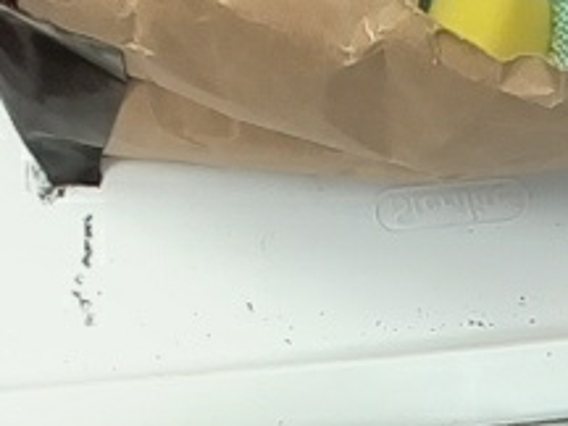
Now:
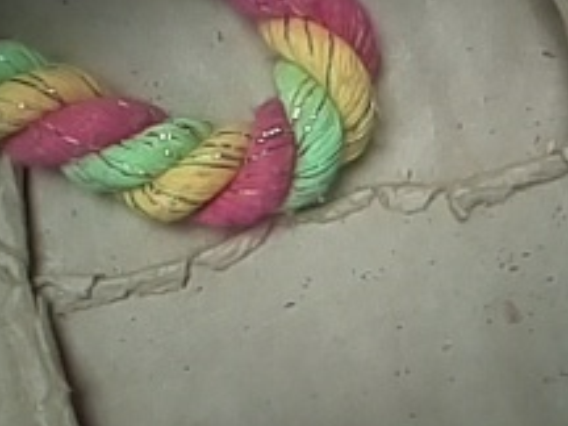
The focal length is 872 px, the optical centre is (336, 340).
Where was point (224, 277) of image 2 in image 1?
out of view
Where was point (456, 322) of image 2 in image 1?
out of view
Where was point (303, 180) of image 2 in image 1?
out of view
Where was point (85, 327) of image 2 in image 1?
out of view
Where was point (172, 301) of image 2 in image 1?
out of view
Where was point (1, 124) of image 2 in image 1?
out of view
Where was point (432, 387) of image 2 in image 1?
out of view
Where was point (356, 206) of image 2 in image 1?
out of view
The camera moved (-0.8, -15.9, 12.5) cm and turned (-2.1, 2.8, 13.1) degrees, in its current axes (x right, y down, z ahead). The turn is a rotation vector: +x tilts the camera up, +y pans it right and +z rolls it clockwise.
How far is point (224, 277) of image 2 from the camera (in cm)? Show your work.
Same point in image 1: out of view, so can't triangulate
Depth ≈ 15.4 cm
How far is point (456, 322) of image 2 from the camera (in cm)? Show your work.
Same point in image 1: out of view, so can't triangulate
Depth ≈ 15.7 cm
